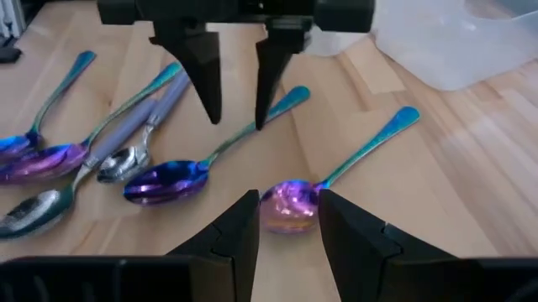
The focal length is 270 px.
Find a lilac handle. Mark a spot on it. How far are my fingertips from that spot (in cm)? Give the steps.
Where the fingertips would meet: pixel (293, 199), depth ≈ 10.9 cm
Lilac handle: pixel (109, 143), depth ≈ 25.1 cm
Ahead = object depth - fingertip depth = 25.1 - 10.9 = 14.2 cm
Right of the fingertips ≈ -15.6 cm
Down from the fingertips ≈ -2.6 cm
Total distance = sqrt(ahead^2 + right^2 + down^2) = sqrt(14.2^2 + (-15.6)^2 + (-2.6)^2) = 21.3 cm
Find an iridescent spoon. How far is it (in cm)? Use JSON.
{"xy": [288, 204], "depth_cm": 18.6}
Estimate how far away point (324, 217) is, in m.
0.098
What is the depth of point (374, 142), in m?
0.255
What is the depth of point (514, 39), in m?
0.287
